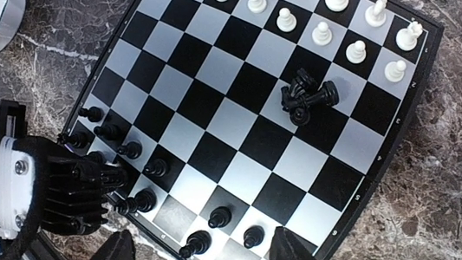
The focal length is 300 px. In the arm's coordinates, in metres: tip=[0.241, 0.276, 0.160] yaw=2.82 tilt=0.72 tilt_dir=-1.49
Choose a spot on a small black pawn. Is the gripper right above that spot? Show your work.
Small black pawn: at (221, 216)
Going straight down, the gripper lands at: (258, 196)
Offset right in the picture ≈ -0.029 m
Offset up in the picture ≈ -0.015 m
Picture right, in the arm's axes = (cos(yaw), sin(yaw)) = (cos(2.82), sin(2.82)) = (-0.949, 0.316)
Picture up, in the arm's axes = (-sin(yaw), cos(yaw)) = (-0.316, -0.949)
Move = offset right * picture right + offset up * picture up = -0.029 * (-0.949, 0.316) + (-0.015) * (-0.316, -0.949) = (0.032, 0.005) m
Target = tip + move = (0.241, 0.276) + (0.032, 0.005) = (0.273, 0.281) m
Distance to move = sqrt(0.032^2 + 0.005^2) = 0.032 m
Lined up (within 0.02 m)? 0.032 >= 0.02, so no
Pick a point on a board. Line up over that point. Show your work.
Board: at (192, 69)
Going straight down, the gripper lands at: (258, 196)
Offset right in the picture ≈ -0.053 m
Offset up in the picture ≈ 0.106 m
Picture right, in the arm's axes = (cos(yaw), sin(yaw)) = (cos(2.82), sin(2.82)) = (-0.949, 0.316)
Picture up, in the arm's axes = (-sin(yaw), cos(yaw)) = (-0.316, -0.949)
Move = offset right * picture right + offset up * picture up = -0.053 * (-0.949, 0.316) + 0.106 * (-0.316, -0.949) = (0.017, -0.117) m
Target = tip + move = (0.241, 0.276) + (0.017, -0.117) = (0.258, 0.159) m
Distance to move = sqrt(0.017^2 + (-0.117)^2) = 0.118 m
Already lined up (within 0.02 m)? 0.118 >= 0.02, so no
